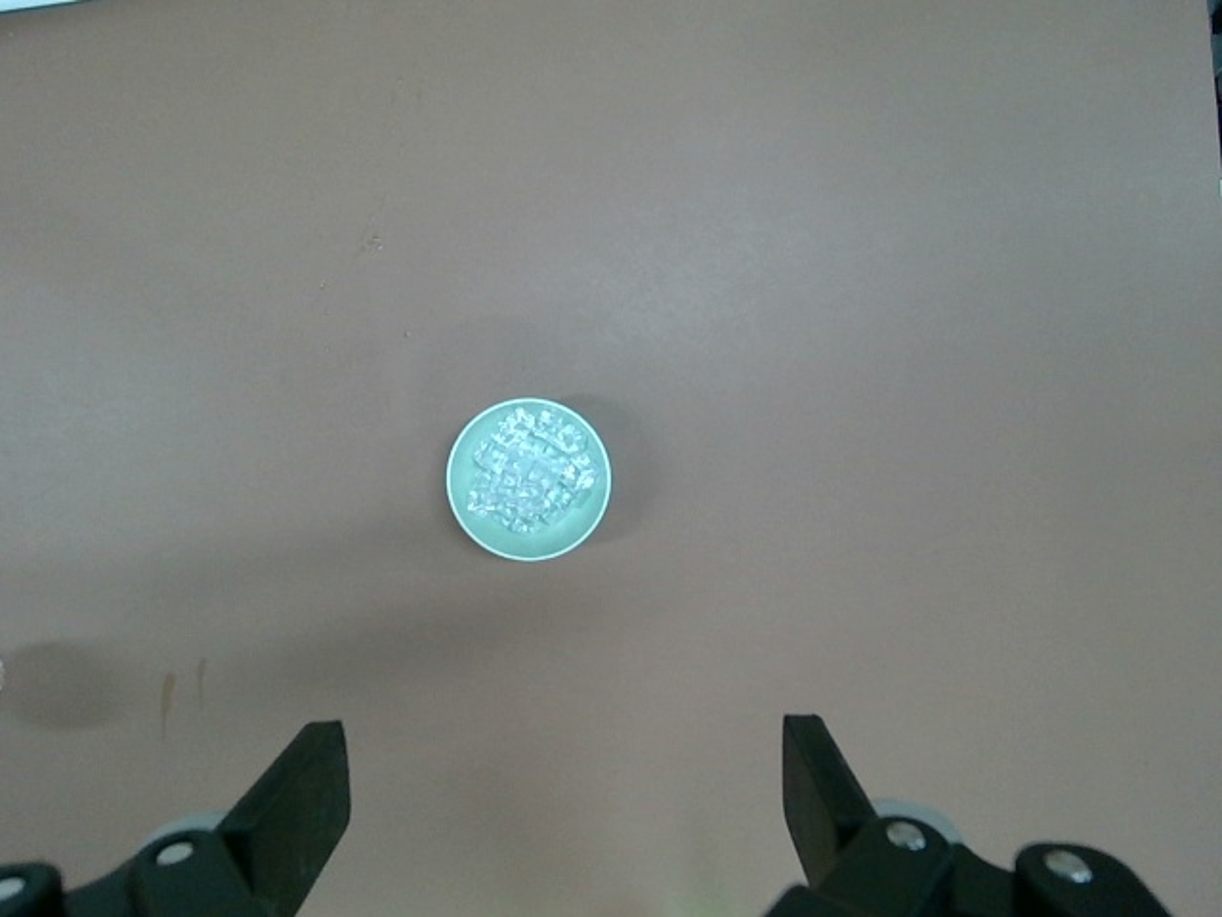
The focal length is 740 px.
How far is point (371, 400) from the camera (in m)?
0.64
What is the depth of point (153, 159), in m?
0.61
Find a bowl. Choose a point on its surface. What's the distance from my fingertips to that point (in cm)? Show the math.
Where the fingertips would meet: at (566, 730), depth ≈ 16.4 cm
Bowl: at (575, 526), depth ≈ 62.5 cm
Ahead = object depth − fingertip depth = 62.5 − 16.4 = 46.1 cm
Right of the fingertips ≈ -2.3 cm
Down from the fingertips ≈ -0.5 cm
Straight-line distance = √(ahead² + right² + down²) = √(46.1² + (-2.3)² + (-0.5)²) = 46.2 cm
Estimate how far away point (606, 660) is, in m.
0.68
